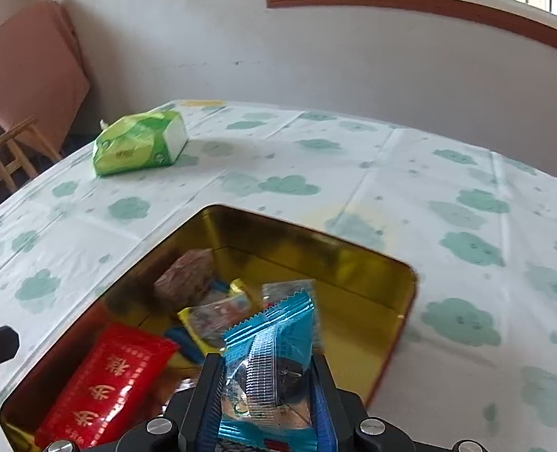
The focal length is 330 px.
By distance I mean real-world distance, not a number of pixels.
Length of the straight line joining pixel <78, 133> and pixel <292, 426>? ~288.1 cm
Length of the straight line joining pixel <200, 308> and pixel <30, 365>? ~17.5 cm
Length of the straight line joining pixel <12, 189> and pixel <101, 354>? ~117.4 cm
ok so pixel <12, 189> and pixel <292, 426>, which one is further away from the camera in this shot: The farther one is pixel <12, 189>.
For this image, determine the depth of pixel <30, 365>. Around 20.5 cm.
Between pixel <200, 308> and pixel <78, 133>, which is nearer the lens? Pixel <200, 308> sits closer.
